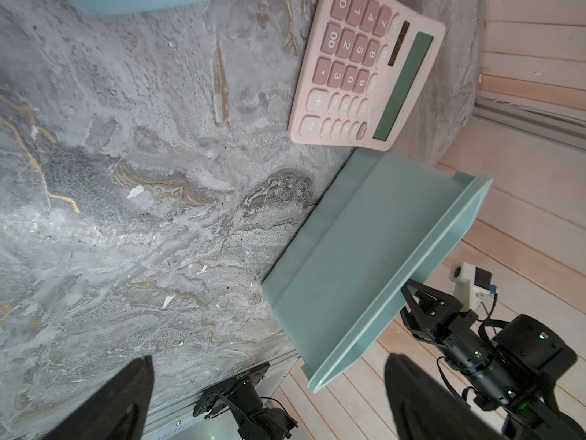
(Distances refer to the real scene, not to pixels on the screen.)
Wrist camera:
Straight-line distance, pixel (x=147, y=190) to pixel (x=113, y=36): 8.9 centimeters.
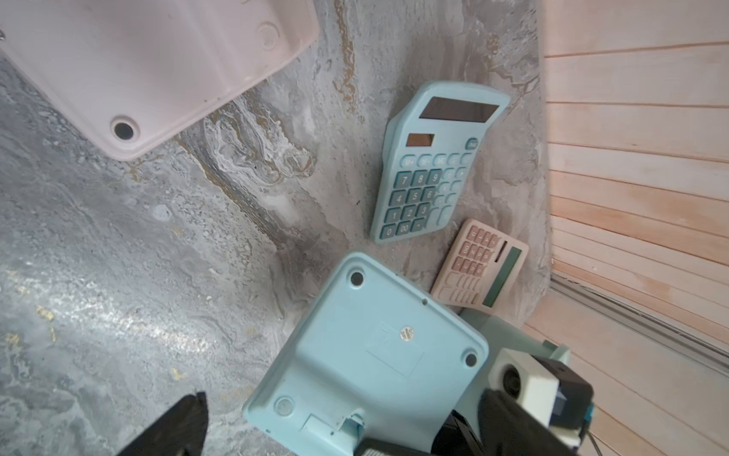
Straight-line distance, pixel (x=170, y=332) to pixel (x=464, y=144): 29.3 centimeters.
